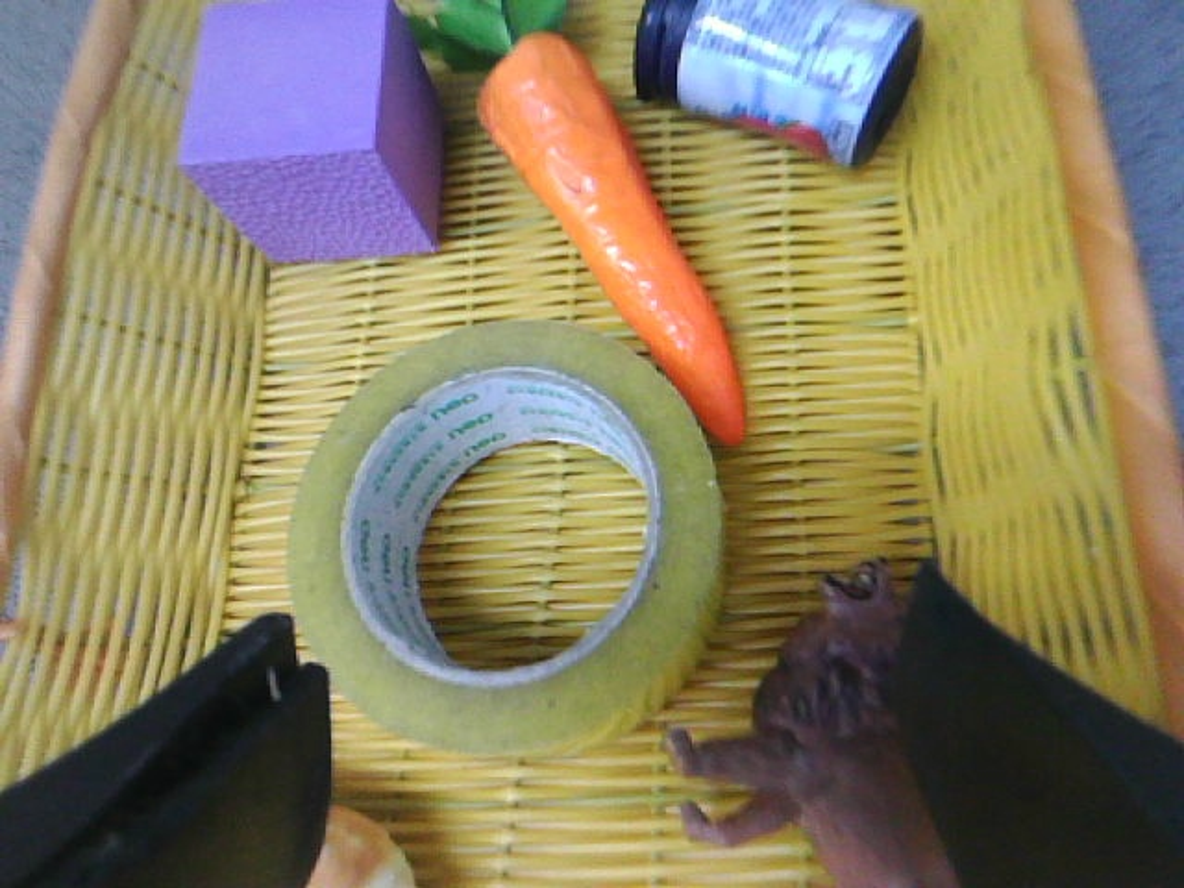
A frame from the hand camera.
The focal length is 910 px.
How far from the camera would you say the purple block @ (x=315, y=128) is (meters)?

Looks like 0.259 m.

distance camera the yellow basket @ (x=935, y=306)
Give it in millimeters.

It's 273 mm away.

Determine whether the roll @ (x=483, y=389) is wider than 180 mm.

No

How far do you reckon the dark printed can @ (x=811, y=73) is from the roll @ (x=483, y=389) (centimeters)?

Just about 13.4 cm.

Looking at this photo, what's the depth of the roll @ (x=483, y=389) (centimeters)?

25.0 cm from the camera.

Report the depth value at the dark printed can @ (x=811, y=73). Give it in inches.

10.6 in.

